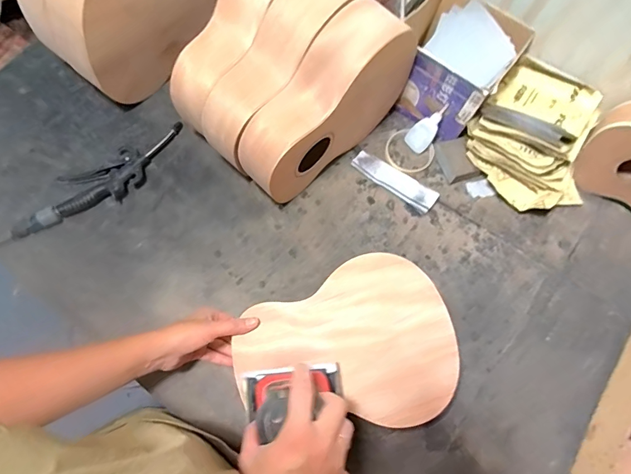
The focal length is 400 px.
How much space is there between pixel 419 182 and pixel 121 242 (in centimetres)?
51.1

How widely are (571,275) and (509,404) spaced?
0.236 m

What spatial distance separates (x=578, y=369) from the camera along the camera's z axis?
616 millimetres

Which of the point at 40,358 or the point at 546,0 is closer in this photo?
the point at 40,358

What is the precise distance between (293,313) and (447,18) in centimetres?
56.7

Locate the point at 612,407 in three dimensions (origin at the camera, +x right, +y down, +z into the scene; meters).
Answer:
(0.440, 0.254, 0.611)

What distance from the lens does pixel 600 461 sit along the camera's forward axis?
58.0cm

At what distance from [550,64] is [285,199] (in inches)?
18.93

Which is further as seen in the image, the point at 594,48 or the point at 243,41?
the point at 594,48

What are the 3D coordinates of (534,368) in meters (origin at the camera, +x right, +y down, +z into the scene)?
(0.329, 0.200, 0.617)

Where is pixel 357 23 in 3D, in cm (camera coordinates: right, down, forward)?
(5.1, -27.1, 53.0)

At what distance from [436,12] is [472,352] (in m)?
0.571

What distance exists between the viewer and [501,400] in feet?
1.965

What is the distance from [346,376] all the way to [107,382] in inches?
11.69

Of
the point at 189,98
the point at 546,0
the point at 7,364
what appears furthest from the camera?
the point at 546,0

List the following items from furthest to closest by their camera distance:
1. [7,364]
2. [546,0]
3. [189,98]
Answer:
[546,0] > [189,98] > [7,364]

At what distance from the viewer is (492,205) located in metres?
0.711

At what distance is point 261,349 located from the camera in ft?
1.741

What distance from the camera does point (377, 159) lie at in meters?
0.727

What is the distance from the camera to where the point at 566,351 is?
626 mm

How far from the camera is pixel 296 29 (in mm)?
546

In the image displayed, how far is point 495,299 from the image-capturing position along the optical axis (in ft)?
2.145
